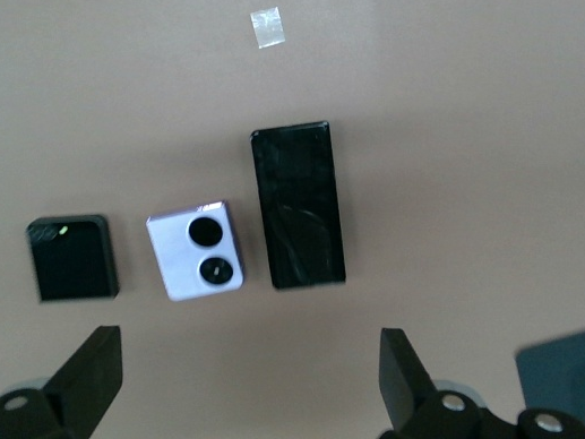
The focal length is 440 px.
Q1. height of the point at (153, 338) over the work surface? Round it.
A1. 0 inches

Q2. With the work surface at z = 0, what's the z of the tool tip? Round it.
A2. 10 inches

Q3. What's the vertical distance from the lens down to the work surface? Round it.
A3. 16 inches

